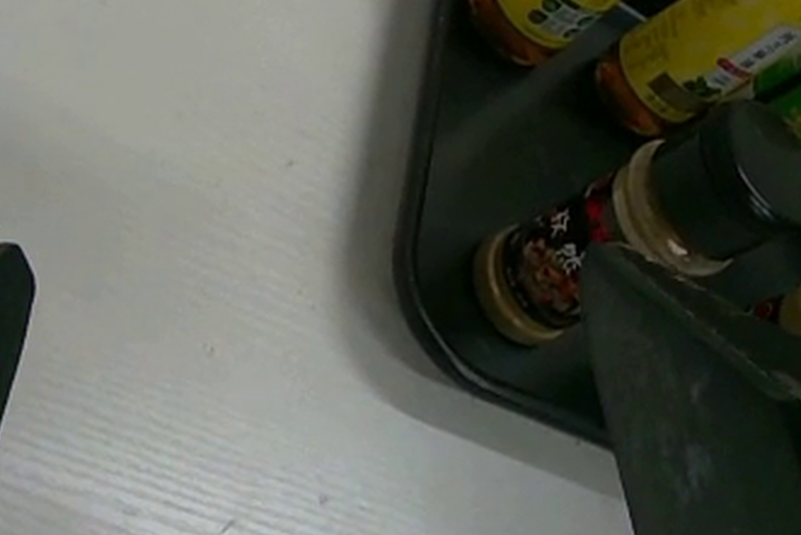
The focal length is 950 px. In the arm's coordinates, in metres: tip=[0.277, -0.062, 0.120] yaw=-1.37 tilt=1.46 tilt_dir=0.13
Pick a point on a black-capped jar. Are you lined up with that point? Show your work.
Black-capped jar: at (712, 194)
Going straight down, the gripper lands at: (74, 434)
Offset right in the picture ≈ 0.126 m
Offset up in the picture ≈ 0.056 m
Picture right, in the arm's axes = (cos(yaw), sin(yaw)) = (cos(-1.37), sin(-1.37)) = (0.199, -0.980)
Picture up, in the arm's axes = (-sin(yaw), cos(yaw)) = (0.980, 0.199)
Move = offset right * picture right + offset up * picture up = 0.126 * (0.199, -0.980) + 0.056 * (0.980, 0.199) = (0.080, -0.112) m
Target = tip + move = (0.277, -0.062) + (0.080, -0.112) = (0.357, -0.174) m
Distance to move = sqrt(0.080^2 + (-0.112)^2) = 0.138 m
Lined up (within 0.02 m)? 0.138 >= 0.02, so no
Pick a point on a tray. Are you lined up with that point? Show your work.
Tray: at (506, 136)
Going straight down, the gripper lands at: (74, 434)
Offset right in the picture ≈ 0.147 m
Offset up in the picture ≈ 0.133 m
Picture right, in the arm's axes = (cos(yaw), sin(yaw)) = (cos(-1.37), sin(-1.37)) = (0.199, -0.980)
Picture up, in the arm's axes = (-sin(yaw), cos(yaw)) = (0.980, 0.199)
Move = offset right * picture right + offset up * picture up = 0.147 * (0.199, -0.980) + 0.133 * (0.980, 0.199) = (0.160, -0.118) m
Target = tip + move = (0.277, -0.062) + (0.160, -0.118) = (0.437, -0.180) m
Distance to move = sqrt(0.160^2 + (-0.118)^2) = 0.199 m
Lined up (within 0.02 m)? 0.199 >= 0.02, so no
